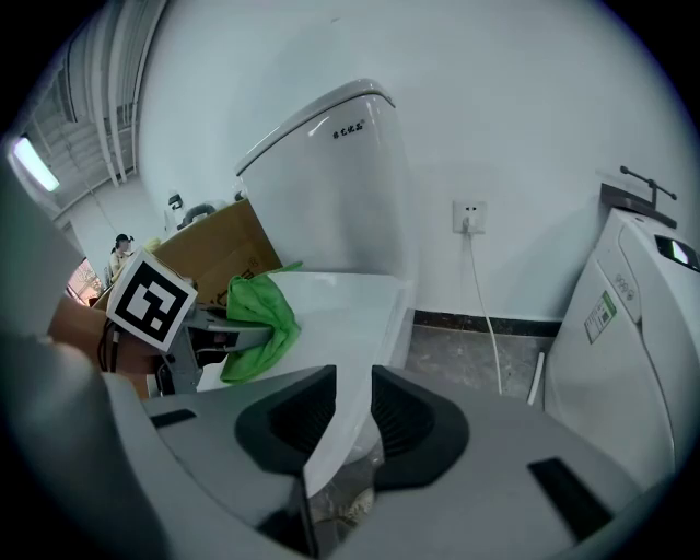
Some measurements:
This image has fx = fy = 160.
Which is the more faraway one, point 279,179 or point 304,268? point 304,268
Please tell me whether point 431,187 or point 438,354 is farther from the camera. point 438,354
depth of point 240,196
Report lengths in centimeters. A rough figure will do. 50 centimeters
closer to camera: point 385,415 or point 424,254? point 385,415
Please give distance of point 385,415 from point 240,196. Report lengths in centimeters. A rough figure will do. 72 centimeters
Can you measure point 438,354 to point 279,179? Report lengths in centimeters. A rough figure will do. 72 centimeters
